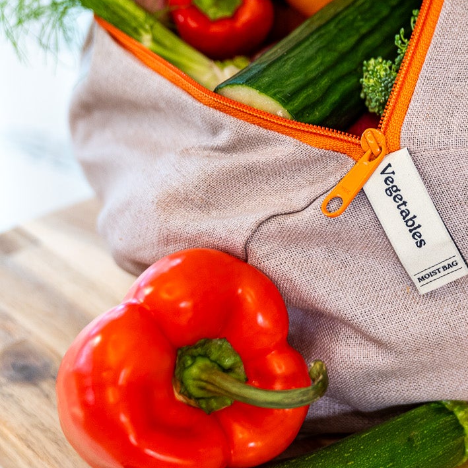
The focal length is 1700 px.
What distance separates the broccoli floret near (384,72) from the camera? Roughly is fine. ~67 centimeters.
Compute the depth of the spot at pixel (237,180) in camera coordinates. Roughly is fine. ~65 centimeters.
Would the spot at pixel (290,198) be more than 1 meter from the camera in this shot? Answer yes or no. No.
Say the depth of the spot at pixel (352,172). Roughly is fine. ~63 centimeters.
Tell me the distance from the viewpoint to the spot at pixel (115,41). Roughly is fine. ~71 centimeters.
